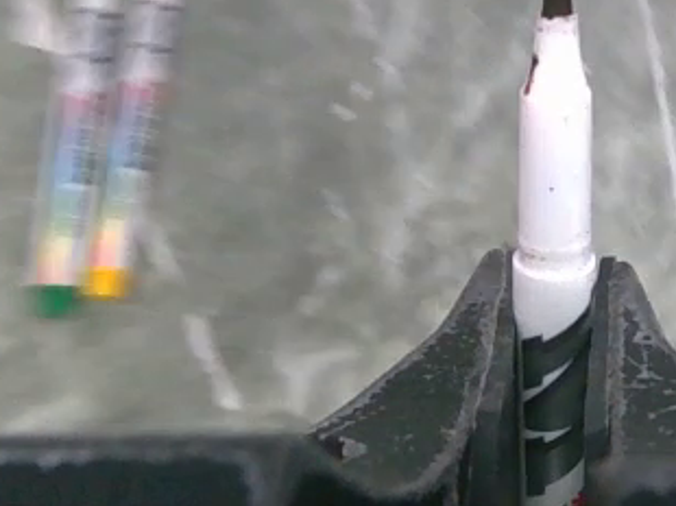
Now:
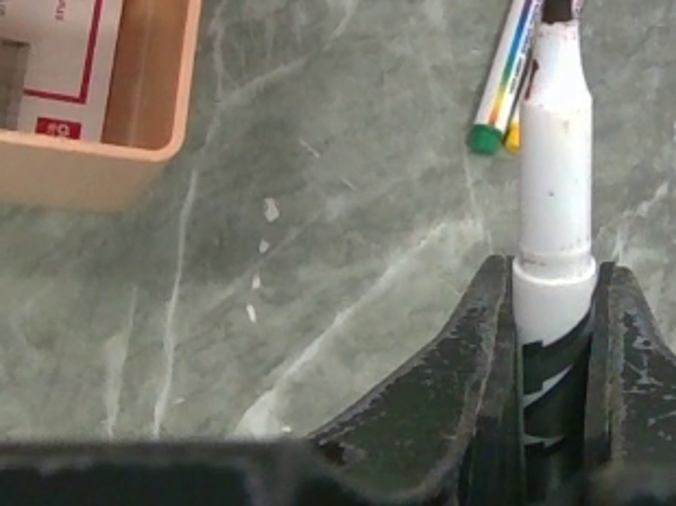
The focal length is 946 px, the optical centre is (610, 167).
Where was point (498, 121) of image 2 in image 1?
[59, 275]
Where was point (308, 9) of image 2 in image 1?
out of view
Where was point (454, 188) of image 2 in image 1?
[31, 370]
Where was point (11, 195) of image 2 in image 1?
out of view
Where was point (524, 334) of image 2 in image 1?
on the gripper
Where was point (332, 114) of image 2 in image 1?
out of view
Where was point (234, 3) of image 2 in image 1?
out of view
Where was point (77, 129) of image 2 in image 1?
out of view
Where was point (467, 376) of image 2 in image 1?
on the gripper
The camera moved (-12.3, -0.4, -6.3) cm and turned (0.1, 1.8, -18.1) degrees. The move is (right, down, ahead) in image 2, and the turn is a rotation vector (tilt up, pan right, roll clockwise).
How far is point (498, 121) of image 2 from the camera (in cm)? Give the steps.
In image 1: (59, 275)
Lens distortion: small
With the camera's turn undone = (59, 275) rotated by (-0.1, -1.8, 18.1) degrees = (12, 94)
Disparity in x = 12 - 498 = -486 px
Pixels from centre = 12 - 610 = -598 px
Depth = (focal length * move right - pixels from centre * move ahead) / disparity = (946 * (-12.3) - (-598) * (-6.3)) / (-486) = (-11635.8 - 3767.4) / (-486) = -15403.2 / (-486) = 31.7 cm
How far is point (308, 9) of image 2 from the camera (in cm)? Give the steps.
In image 1: out of view, so can't triangulate
Depth ≈ 29.6 cm
